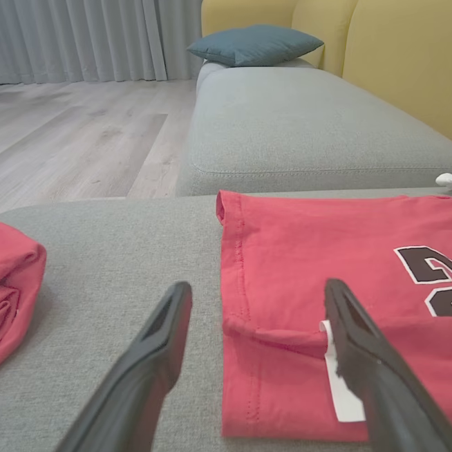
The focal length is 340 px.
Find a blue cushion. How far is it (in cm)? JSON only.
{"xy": [256, 42], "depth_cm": 145.4}
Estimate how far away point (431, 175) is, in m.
0.58
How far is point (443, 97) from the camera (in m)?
0.76
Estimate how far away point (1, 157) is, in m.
1.54
